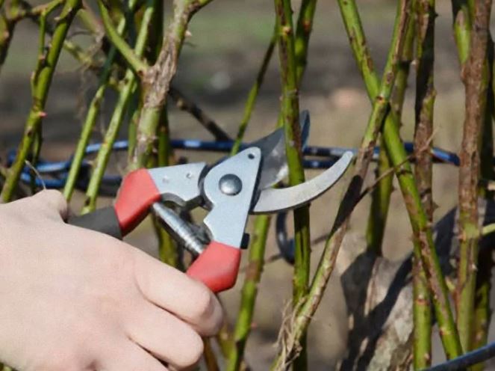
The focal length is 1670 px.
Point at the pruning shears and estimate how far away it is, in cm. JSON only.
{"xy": [216, 197], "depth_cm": 97.7}
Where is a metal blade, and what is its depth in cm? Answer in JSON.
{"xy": [301, 190], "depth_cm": 97.7}
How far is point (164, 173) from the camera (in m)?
0.978
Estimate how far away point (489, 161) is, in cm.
113.6
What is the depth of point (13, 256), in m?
0.877
